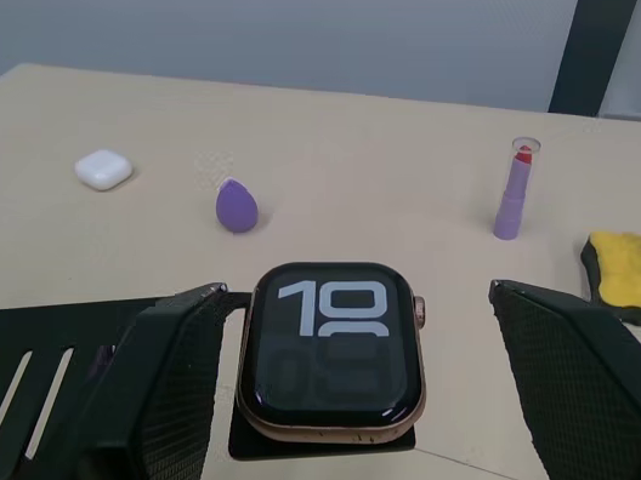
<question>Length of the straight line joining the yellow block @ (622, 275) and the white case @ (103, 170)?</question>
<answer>46.4 cm</answer>
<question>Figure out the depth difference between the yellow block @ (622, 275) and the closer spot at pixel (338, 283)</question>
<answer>21.5 cm</answer>
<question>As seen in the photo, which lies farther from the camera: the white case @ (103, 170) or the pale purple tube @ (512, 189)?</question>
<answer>the white case</answer>
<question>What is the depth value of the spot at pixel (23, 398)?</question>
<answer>10.2 cm</answer>
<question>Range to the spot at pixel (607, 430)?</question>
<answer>6.4 cm</answer>
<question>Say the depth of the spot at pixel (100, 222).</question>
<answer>43.7 cm</answer>
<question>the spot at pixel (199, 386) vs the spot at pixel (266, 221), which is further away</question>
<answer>the spot at pixel (266, 221)</answer>
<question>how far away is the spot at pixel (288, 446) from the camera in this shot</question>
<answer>9.2 cm</answer>
